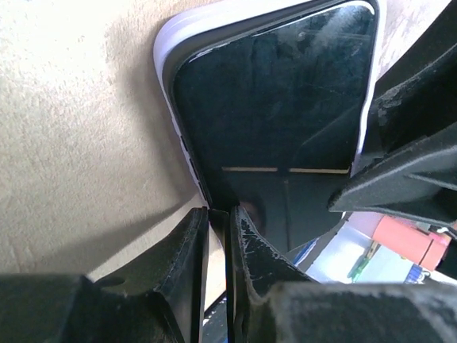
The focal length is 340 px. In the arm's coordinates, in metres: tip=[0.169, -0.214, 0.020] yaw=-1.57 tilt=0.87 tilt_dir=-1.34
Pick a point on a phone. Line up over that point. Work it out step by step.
Phone: at (265, 65)
Going straight down, the gripper lands at: (218, 213)
Offset right in the image ≈ 0.014 m
Offset up in the image ≈ 0.066 m
Image right, in the arm's axes = (cos(yaw), sin(yaw)) = (cos(-1.57), sin(-1.57)) = (0.001, -1.000)
Image up, in the arm's axes = (-sin(yaw), cos(yaw)) = (1.000, 0.001)
Move = offset right × image right + offset up × image up = 0.014 × (0.001, -1.000) + 0.066 × (1.000, 0.001) = (0.066, -0.014) m
Target = tip + move = (0.169, -0.214) + (0.066, -0.014) = (0.235, -0.228) m
Distance to move = √(0.066² + (-0.014)²) = 0.067 m
Lined up to begin with (within 0.02 m)? 0.067 ≥ 0.02, so no
